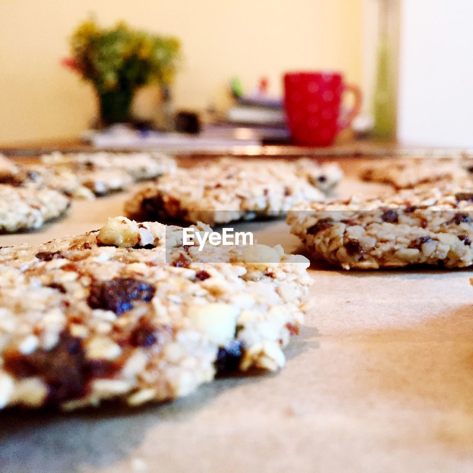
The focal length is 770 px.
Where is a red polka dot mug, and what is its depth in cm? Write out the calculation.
Position in the image: (317, 106)
Opposite edges: (314, 72), (321, 145)
Apparent span = sqrt((321 - 314)^2 + (145 - 72)^2) = 73 px
Actual span: about 10.5 cm
Depth = focal length * actual span / apparent span = 770 * 10.5 / 73 = 110.8 cm
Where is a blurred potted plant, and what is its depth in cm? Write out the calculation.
Position in the image: (121, 64)
Opposite edges: (62, 61), (176, 67)
Apparent span = sqrt((176 - 62)^2 + (67 - 61)^2) = 114 px
Actual span: about 17.7 cm
Depth = focal length * actual span / apparent span = 770 * 17.7 / 114 = 119.6 cm
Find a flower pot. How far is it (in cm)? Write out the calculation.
Position in the image: (115, 106)
Opposite edges: (102, 124), (128, 90)
Apparent span = sqrt((128 - 102)^2 + (124 - 90)^2) = 43 px
Actual span: about 6.8 cm
Depth = focal length * actual span / apparent span = 770 * 6.8 / 43 = 121.8 cm
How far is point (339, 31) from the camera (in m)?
1.349
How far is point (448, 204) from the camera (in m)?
0.638
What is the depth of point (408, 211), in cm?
62.6
